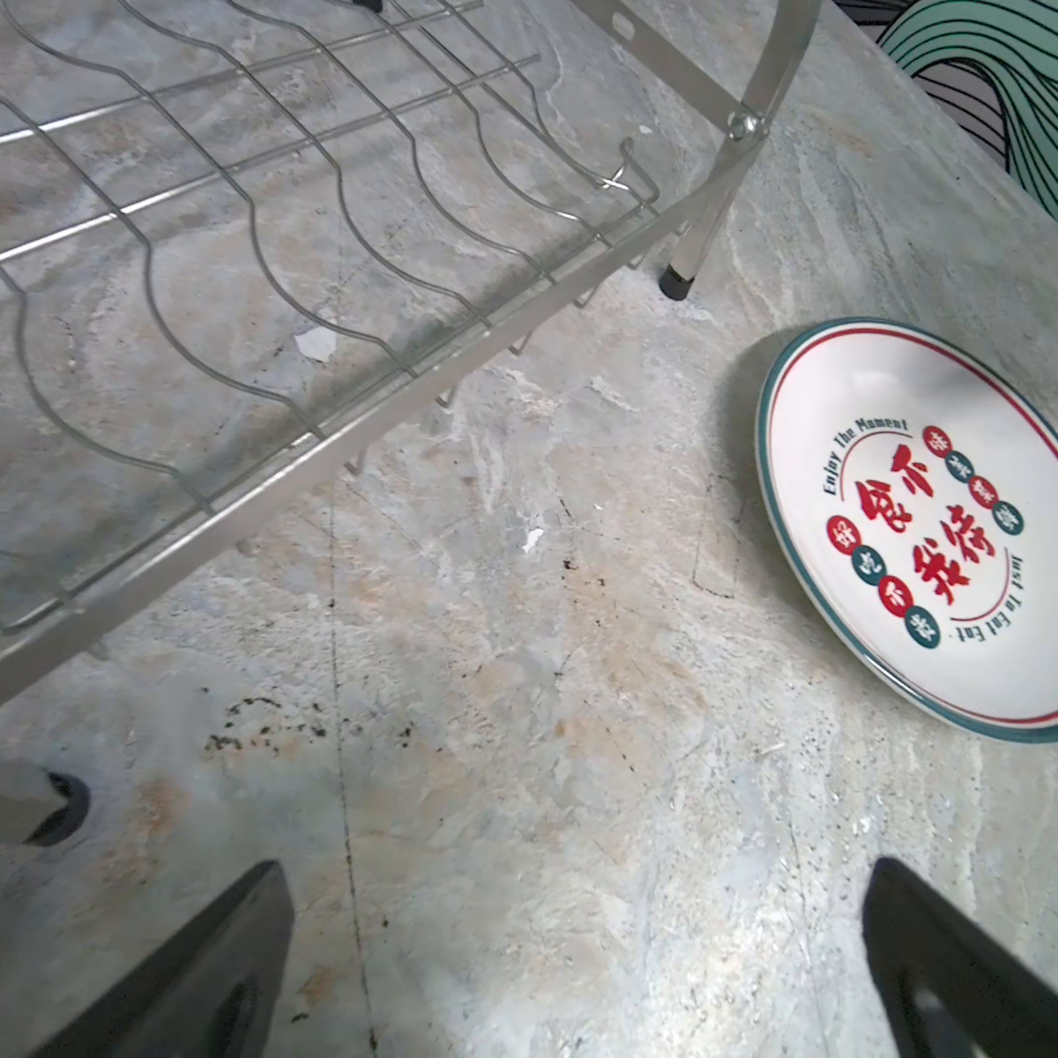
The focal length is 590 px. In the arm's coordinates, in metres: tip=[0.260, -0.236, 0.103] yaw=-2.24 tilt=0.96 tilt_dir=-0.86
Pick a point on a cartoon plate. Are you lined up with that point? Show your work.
Cartoon plate: pixel (938, 516)
Where the gripper would land if lowered vertically: (485, 879)
Gap right in the image ≈ 0.218 m
Gap up in the image ≈ 0.147 m
Image right, in the arm's axes = (cos(yaw), sin(yaw)) = (cos(-2.24), sin(-2.24)) = (-0.620, -0.784)
Image up, in the arm's axes = (-sin(yaw), cos(yaw)) = (0.784, -0.620)
Move = gap right · image right + gap up · image up = 0.218 · (-0.620, -0.784) + 0.147 · (0.784, -0.620) = (-0.020, -0.262) m
Goal = tip + move = (0.260, -0.236) + (-0.020, -0.262) = (0.240, -0.498) m
Length of the move = √((-0.020)² + (-0.262)²) = 0.263 m
Lined up (within 0.02 m)? 0.263 ≥ 0.02, so no
